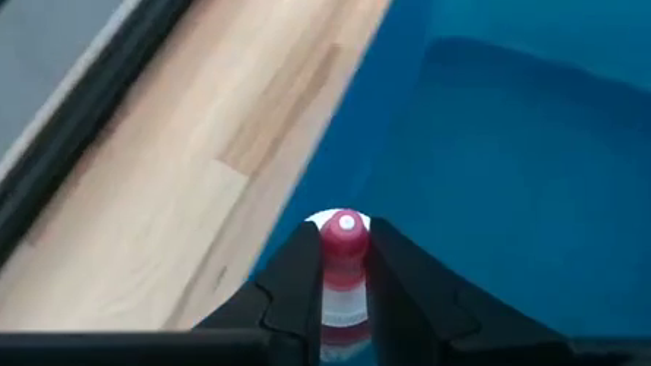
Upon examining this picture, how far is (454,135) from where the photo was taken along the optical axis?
0.780 feet

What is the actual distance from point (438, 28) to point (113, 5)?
59.14 inches

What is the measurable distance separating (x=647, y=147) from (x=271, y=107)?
183mm

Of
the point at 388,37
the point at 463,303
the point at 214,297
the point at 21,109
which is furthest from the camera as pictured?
the point at 21,109

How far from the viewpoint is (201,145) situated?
252 millimetres

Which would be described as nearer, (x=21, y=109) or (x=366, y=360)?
(x=366, y=360)

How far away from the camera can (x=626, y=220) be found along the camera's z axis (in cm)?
21.4

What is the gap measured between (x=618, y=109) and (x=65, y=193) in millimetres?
287

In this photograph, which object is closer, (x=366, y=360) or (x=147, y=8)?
(x=366, y=360)

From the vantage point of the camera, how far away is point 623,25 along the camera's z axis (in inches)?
8.49

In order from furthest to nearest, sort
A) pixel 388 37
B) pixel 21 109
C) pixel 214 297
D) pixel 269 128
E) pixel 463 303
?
1. pixel 21 109
2. pixel 269 128
3. pixel 214 297
4. pixel 388 37
5. pixel 463 303

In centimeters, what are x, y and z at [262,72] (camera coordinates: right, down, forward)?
(-3.6, -6.3, 26.5)

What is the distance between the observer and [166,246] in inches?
9.22

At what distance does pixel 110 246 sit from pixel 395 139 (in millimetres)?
155

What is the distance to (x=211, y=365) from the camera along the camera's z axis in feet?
0.113

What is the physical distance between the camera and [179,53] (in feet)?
0.905

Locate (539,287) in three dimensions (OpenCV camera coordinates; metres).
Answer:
(0.091, 0.045, 0.209)

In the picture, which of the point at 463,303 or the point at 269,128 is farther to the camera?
the point at 269,128

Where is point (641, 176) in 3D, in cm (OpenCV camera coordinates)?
(14.3, -0.3, 22.0)

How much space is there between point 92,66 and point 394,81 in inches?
6.61

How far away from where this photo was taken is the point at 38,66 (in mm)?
1419

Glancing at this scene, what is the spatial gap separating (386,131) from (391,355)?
0.553 feet

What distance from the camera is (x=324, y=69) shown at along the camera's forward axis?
0.854ft
